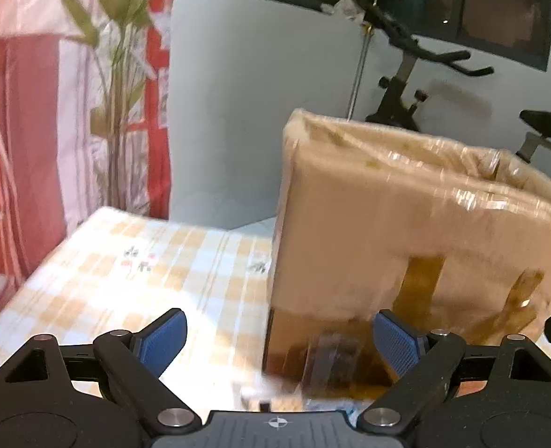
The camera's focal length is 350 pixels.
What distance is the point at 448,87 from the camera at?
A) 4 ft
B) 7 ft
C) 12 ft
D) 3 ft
A
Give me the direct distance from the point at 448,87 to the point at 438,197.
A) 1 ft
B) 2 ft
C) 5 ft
C
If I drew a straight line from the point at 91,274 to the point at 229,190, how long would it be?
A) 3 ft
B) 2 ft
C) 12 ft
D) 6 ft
A
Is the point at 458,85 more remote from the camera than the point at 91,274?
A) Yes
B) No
A
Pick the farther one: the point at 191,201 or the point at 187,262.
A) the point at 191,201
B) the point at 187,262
A
